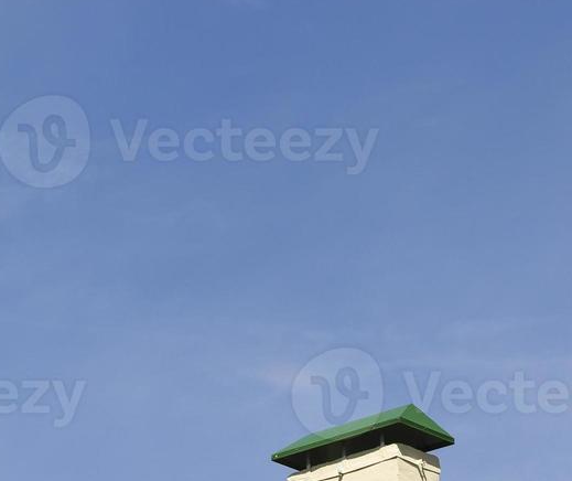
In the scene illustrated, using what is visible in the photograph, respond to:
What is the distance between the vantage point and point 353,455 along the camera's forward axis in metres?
21.1

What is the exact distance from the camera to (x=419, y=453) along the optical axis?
21.1 m

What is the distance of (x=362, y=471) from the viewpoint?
20959 mm

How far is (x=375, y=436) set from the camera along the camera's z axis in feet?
69.0

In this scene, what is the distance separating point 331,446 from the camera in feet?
69.9

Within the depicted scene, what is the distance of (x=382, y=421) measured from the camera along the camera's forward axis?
2096cm
